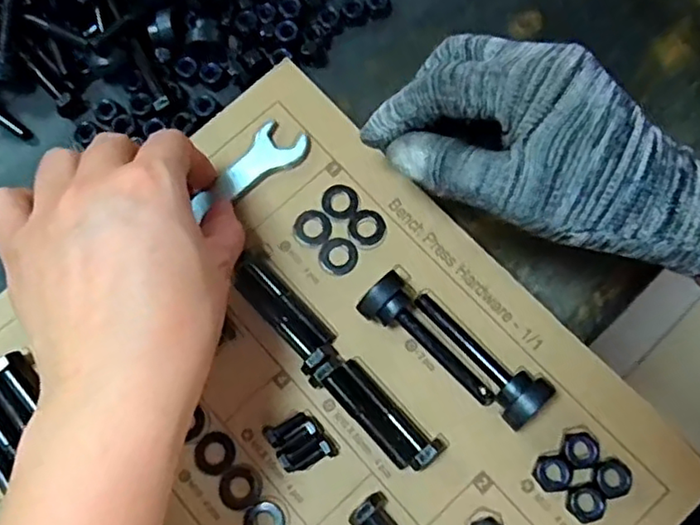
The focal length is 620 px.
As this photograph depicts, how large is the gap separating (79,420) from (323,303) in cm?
13.8

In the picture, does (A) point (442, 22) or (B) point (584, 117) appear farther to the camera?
(A) point (442, 22)

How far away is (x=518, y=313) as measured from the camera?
1.016ft

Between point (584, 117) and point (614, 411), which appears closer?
point (584, 117)

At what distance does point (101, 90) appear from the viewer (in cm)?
40.3

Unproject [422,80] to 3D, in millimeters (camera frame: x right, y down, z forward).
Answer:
(31, -79, 271)

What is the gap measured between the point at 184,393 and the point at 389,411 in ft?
0.363

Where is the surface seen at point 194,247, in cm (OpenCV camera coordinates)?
(-6.1, -0.6, 24.4)

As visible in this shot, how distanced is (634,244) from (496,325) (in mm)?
78

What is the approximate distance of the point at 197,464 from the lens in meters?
0.302

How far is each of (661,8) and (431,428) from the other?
0.306 meters

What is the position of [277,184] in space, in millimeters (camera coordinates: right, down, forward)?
(-39, -42, 334)

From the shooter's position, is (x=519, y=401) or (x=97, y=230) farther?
(x=519, y=401)

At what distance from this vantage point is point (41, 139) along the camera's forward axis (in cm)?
39.9

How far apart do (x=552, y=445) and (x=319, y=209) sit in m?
0.163

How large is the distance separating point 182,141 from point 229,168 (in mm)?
52

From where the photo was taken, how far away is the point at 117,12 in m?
0.396

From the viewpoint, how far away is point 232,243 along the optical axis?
0.288m

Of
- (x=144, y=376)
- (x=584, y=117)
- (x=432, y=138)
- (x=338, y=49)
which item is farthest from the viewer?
(x=338, y=49)

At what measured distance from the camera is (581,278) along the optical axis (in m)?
0.361

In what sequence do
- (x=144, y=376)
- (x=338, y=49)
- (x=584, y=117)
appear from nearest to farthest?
(x=144, y=376) → (x=584, y=117) → (x=338, y=49)

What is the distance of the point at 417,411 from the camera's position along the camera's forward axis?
0.303m

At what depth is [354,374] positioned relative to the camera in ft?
0.995
